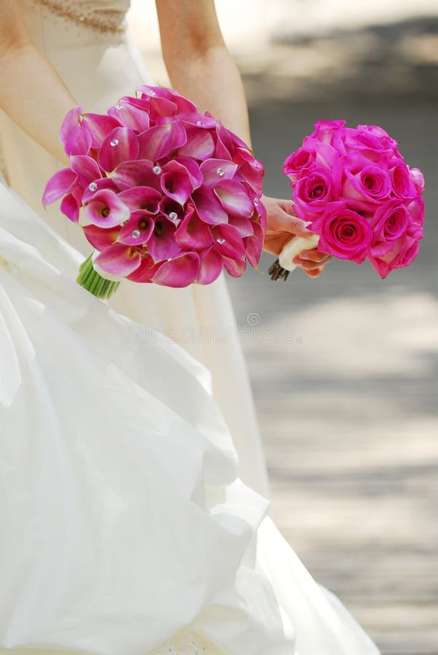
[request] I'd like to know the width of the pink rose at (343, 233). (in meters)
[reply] 0.065 meters.
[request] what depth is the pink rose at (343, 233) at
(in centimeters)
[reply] 181.9 centimeters.
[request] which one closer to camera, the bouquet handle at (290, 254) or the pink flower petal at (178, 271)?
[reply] The pink flower petal.
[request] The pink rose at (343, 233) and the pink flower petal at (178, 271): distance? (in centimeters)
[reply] 21.9 centimeters.
